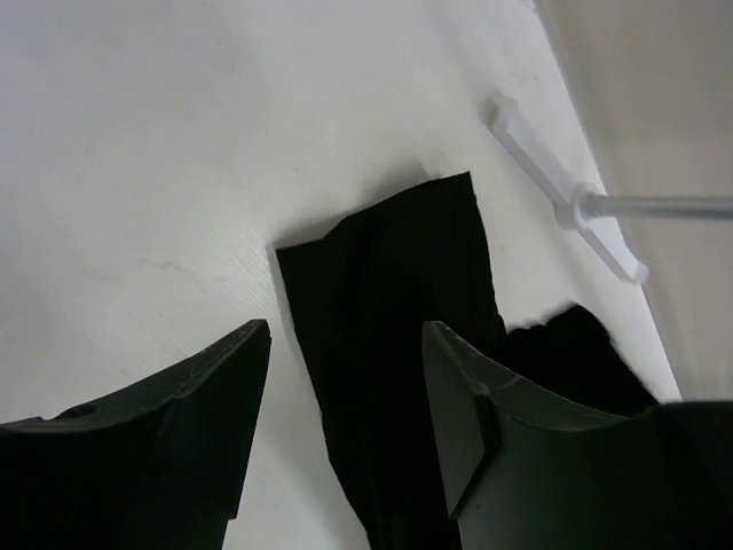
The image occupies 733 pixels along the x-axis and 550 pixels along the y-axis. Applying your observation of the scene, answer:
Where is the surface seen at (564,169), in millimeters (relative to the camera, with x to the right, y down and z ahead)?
(231, -134, 529)

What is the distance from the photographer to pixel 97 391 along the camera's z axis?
298mm

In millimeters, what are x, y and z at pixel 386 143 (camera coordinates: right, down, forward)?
(16, -125, 408)

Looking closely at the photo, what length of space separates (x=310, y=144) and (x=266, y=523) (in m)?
0.318

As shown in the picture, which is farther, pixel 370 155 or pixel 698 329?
pixel 698 329

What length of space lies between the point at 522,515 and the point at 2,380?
32.1 cm

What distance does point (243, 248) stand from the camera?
0.344 meters

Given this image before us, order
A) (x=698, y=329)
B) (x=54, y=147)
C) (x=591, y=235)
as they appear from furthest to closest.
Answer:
(x=698, y=329) > (x=591, y=235) > (x=54, y=147)

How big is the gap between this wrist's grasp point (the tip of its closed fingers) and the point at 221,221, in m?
0.220

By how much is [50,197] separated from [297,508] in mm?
307

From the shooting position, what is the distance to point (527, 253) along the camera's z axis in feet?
1.744

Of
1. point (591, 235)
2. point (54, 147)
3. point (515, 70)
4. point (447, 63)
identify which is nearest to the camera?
point (54, 147)

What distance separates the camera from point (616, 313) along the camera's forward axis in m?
0.656

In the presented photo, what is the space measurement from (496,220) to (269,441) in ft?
1.070

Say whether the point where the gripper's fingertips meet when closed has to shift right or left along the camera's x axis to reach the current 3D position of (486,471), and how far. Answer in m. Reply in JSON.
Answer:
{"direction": "right", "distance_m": 0.026}

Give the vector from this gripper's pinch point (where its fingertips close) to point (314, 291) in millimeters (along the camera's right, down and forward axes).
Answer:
(-40, -8, 225)

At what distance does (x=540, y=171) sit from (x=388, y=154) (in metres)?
0.202

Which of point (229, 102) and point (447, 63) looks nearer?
point (229, 102)

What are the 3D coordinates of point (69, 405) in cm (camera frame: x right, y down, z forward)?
(-19.6, 8.1, 29.0)

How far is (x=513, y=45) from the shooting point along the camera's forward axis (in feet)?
1.609

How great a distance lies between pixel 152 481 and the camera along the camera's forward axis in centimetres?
6.8

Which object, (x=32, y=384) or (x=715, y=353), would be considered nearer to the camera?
(x=32, y=384)

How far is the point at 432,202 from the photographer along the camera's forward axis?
0.435 m

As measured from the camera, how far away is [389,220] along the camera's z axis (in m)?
0.408

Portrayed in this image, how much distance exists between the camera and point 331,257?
0.381m

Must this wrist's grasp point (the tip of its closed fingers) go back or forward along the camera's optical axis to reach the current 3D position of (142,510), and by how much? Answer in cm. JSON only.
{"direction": "back", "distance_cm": 8.3}

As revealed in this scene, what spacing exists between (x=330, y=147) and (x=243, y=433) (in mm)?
301
